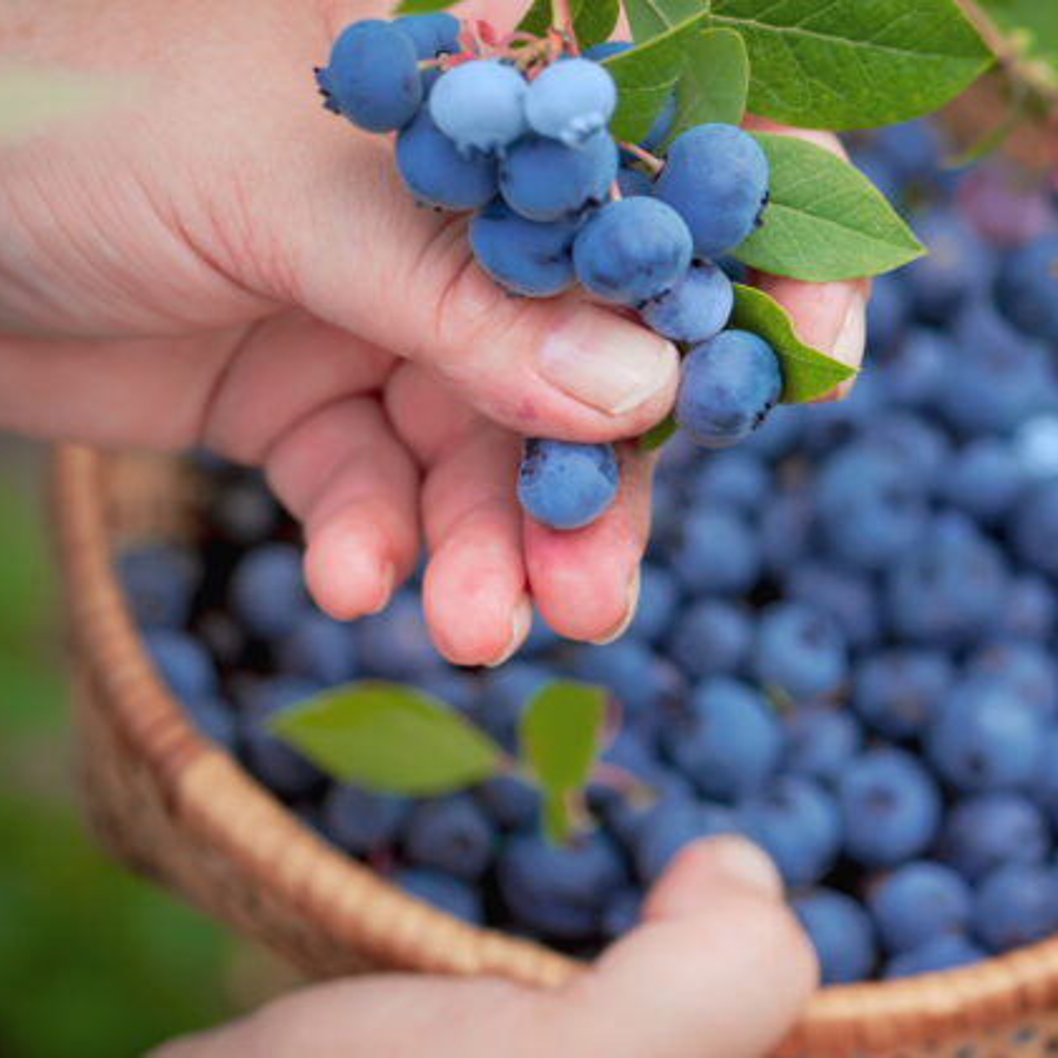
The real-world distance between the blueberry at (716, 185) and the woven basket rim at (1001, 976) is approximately 14 centimeters.
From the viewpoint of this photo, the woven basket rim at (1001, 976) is 34 centimeters away.
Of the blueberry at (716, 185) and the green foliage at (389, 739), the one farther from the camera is the green foliage.
